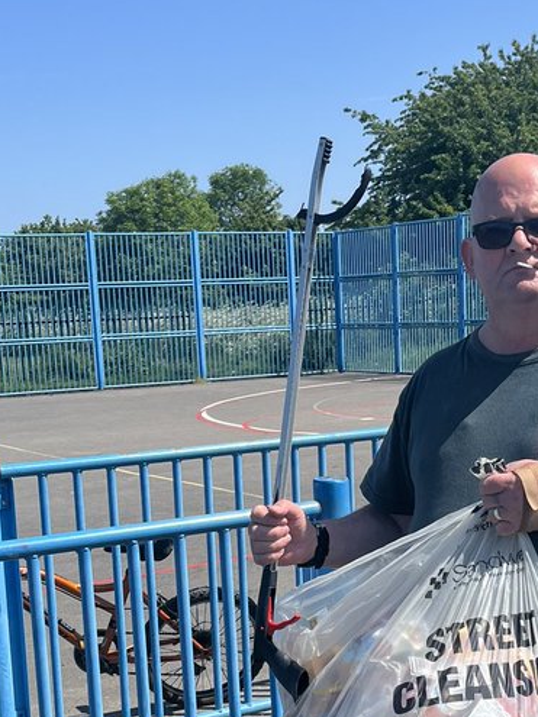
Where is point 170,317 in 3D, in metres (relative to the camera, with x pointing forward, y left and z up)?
(30.39, 2.18, 0.87)

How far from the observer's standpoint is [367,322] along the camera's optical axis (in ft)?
102

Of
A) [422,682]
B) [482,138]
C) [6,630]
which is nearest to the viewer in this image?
[422,682]

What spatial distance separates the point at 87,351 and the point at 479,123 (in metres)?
22.1

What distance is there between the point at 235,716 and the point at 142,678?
327 millimetres

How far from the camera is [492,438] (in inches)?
94.9

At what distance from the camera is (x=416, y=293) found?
1149 inches

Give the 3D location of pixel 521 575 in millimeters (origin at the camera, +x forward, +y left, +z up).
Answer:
(2254, -434, -372)

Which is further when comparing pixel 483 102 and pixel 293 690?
pixel 483 102

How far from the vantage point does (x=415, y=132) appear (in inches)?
1898

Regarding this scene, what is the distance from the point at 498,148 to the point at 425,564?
149 feet

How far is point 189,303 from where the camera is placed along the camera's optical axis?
100 feet

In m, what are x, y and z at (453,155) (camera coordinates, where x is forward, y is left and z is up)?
(46.97, -6.39, 6.96)

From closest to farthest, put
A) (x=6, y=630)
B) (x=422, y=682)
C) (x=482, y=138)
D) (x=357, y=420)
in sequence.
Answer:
1. (x=422, y=682)
2. (x=6, y=630)
3. (x=357, y=420)
4. (x=482, y=138)

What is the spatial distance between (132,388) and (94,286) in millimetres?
2341

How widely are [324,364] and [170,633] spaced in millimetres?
26929

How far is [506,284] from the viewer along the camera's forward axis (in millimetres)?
2428

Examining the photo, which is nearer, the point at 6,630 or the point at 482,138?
the point at 6,630

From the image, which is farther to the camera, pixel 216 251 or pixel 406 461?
pixel 216 251

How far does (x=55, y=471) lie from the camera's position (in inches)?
219

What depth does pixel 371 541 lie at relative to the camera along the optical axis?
2844 millimetres

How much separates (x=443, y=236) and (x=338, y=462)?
15892mm

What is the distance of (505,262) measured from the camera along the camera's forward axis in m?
2.43
